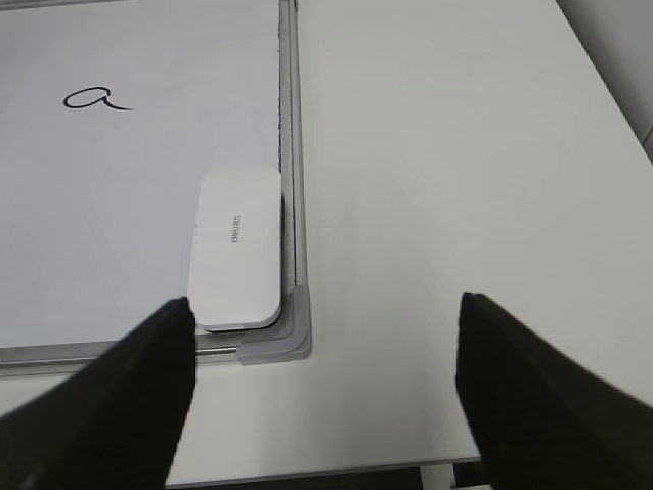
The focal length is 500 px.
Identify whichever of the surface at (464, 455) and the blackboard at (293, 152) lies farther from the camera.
the blackboard at (293, 152)
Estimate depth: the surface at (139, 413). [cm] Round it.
around 9 centimetres
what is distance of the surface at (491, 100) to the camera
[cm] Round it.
around 46 centimetres
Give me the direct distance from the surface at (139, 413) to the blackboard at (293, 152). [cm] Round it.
around 36 centimetres
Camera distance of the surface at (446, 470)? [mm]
around 298 millimetres
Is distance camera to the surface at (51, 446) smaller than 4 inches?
yes
